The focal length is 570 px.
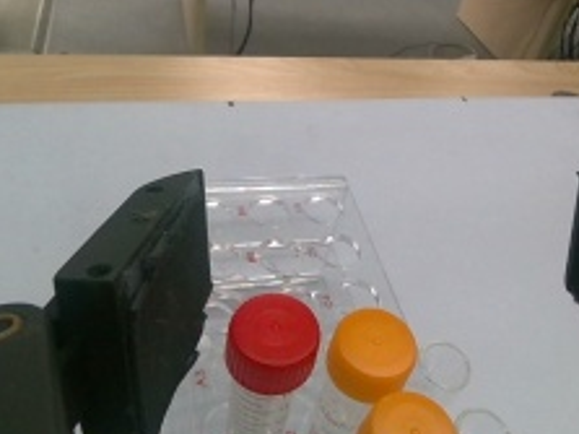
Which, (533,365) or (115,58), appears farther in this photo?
(115,58)

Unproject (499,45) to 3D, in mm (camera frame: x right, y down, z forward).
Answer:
(805, -656, 2081)

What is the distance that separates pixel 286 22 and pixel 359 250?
1.977m

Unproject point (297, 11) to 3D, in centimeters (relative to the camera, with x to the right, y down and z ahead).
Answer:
(3.2, -78.7, 214.2)

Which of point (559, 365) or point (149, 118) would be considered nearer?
point (559, 365)

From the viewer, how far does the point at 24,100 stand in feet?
1.364

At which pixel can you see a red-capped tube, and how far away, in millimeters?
(271,344), 124 millimeters

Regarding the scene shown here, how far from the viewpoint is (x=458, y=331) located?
0.293 metres

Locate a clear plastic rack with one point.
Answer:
(284, 211)

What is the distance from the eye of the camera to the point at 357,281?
0.218m

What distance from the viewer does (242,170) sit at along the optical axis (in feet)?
1.192

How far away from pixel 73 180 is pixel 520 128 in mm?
338

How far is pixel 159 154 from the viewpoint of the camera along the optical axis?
36.3 cm

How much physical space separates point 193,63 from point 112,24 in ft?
5.069

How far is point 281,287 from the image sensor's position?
8.26 inches

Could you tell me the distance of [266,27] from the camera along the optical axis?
2.000 m

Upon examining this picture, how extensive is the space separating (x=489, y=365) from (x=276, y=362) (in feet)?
0.638

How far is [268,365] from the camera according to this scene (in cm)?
12.1

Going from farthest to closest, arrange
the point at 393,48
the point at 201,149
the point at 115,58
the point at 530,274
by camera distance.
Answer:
the point at 393,48
the point at 115,58
the point at 201,149
the point at 530,274
